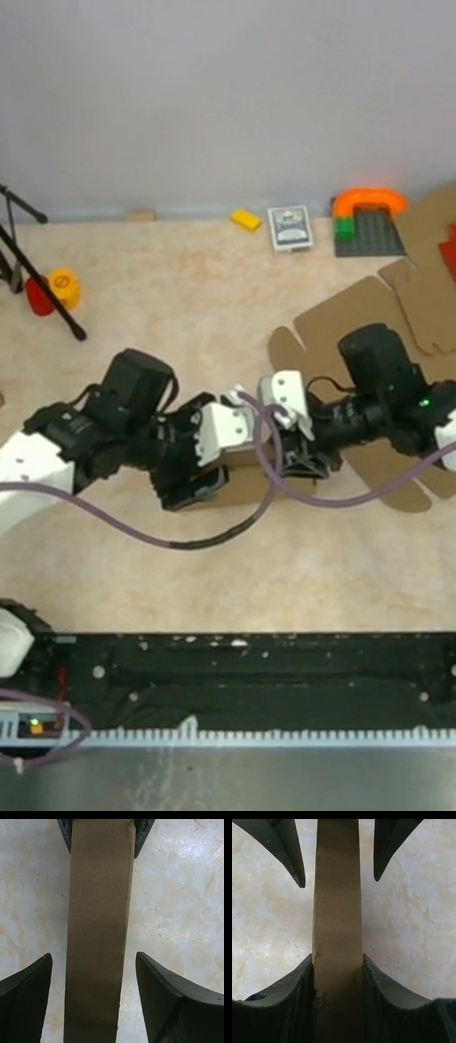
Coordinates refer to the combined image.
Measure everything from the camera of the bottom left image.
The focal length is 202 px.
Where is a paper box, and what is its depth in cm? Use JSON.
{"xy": [100, 912], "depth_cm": 9.7}
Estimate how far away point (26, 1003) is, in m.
0.09
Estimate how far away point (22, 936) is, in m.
0.25
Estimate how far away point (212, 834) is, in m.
0.22
